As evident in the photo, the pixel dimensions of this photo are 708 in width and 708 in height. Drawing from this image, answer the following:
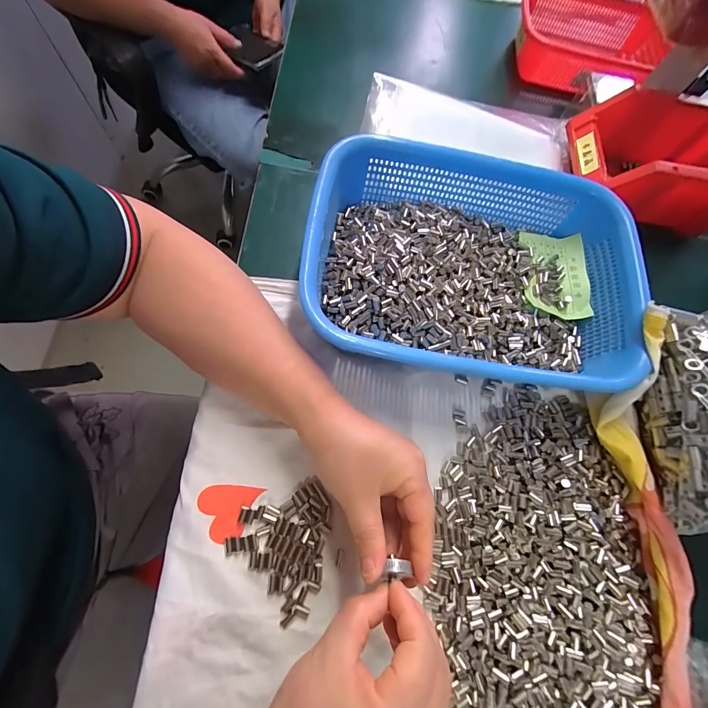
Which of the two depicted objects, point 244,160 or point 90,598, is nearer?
point 90,598

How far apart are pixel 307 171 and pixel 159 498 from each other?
413 millimetres

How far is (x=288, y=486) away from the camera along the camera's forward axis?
272 mm

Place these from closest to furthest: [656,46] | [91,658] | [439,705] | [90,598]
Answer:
1. [439,705]
2. [91,658]
3. [90,598]
4. [656,46]

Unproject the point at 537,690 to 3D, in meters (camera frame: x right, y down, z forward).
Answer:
(0.126, 0.232, 0.236)

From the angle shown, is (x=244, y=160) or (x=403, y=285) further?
(x=244, y=160)

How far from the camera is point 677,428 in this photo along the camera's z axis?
0.263m

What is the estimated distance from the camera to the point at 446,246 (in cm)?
32.4

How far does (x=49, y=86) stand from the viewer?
3.162 feet

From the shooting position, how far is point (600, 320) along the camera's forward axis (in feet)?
1.059

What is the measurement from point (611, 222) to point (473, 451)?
244 millimetres

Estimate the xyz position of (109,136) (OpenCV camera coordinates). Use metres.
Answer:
(-0.777, -0.689, 1.086)

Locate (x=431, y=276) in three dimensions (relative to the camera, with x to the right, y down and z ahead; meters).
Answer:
(0.069, -0.069, 0.310)

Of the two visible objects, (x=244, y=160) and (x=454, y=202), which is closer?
(x=454, y=202)

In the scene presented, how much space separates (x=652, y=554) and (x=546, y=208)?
0.313 meters

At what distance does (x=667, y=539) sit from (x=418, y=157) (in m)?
0.369

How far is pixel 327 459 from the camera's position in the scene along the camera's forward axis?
22.6 centimetres

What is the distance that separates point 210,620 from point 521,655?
220mm

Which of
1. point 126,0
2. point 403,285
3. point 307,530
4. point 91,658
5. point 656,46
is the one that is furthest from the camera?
point 126,0

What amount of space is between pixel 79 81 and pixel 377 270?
118.1 centimetres

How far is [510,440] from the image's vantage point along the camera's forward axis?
30.4 centimetres

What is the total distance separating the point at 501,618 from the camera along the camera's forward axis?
251 millimetres

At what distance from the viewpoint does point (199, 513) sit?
25.5 centimetres
